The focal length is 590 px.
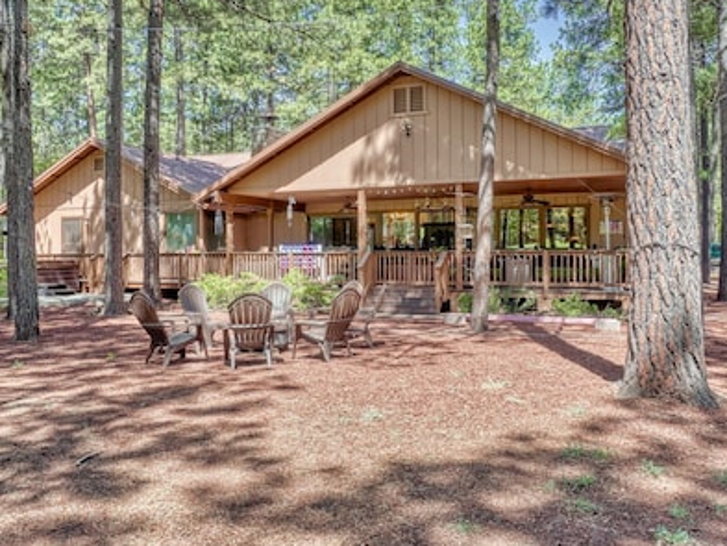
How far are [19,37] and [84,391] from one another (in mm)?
6498

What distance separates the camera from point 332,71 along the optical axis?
2403cm

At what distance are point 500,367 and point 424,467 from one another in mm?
3420

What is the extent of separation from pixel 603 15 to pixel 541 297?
6.52 m

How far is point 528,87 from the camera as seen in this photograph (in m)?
29.8

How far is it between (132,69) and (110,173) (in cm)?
1658

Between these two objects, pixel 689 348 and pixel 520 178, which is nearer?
pixel 689 348

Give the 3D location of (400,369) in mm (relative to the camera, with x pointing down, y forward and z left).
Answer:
(1162, 7237, -466)

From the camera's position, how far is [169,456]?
4340 millimetres

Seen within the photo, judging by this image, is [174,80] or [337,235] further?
[174,80]

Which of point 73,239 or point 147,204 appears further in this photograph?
point 73,239

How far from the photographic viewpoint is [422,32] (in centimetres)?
2651

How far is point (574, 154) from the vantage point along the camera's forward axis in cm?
1225

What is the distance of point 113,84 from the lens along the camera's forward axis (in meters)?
12.4

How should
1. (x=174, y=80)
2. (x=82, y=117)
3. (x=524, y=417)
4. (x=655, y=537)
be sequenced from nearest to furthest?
(x=655, y=537) → (x=524, y=417) → (x=174, y=80) → (x=82, y=117)

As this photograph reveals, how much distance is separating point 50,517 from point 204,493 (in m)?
0.82

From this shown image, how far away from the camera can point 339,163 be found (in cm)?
1463

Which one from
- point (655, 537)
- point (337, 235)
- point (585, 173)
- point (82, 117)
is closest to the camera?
point (655, 537)

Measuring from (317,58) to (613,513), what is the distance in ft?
61.6

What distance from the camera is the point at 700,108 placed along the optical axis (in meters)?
19.1

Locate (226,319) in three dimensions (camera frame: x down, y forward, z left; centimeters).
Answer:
(87, 1149, 261)

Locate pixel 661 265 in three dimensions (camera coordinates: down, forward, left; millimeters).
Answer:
(-72, 5132, -2651)

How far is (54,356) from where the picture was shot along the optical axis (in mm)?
8390
